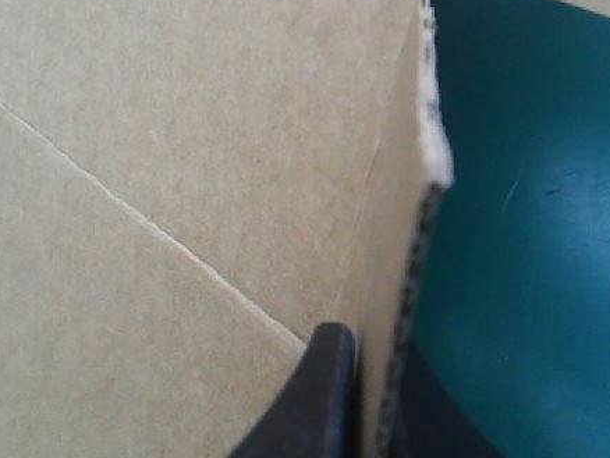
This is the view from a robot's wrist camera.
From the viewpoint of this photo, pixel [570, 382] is 21.9 cm away.
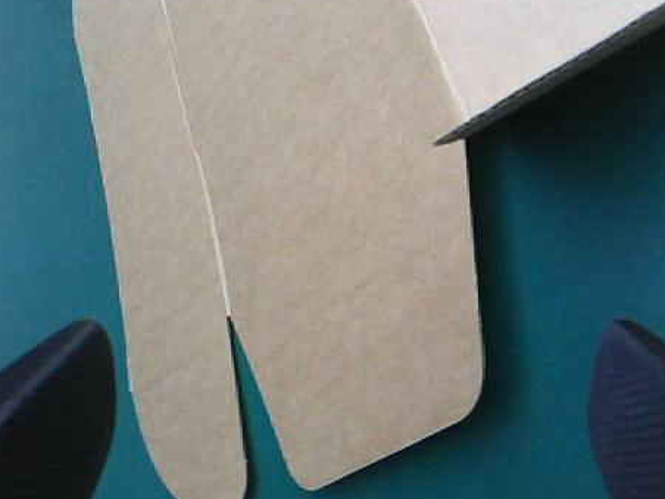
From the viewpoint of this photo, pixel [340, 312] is 31.7 cm away.
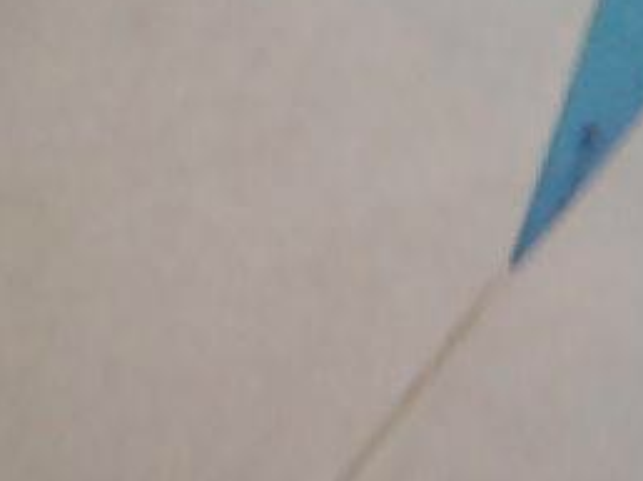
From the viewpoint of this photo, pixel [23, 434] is 32.1 cm away.
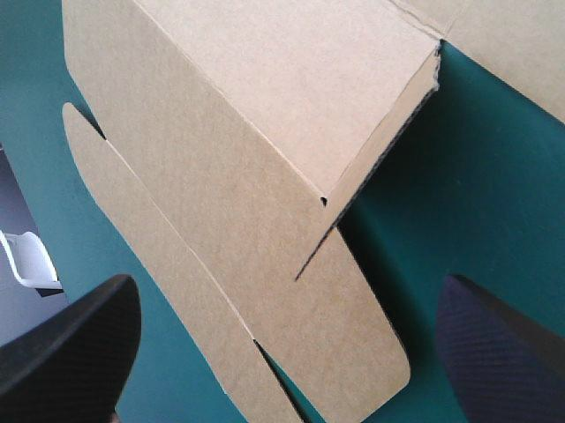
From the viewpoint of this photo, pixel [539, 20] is 16.2 cm away.
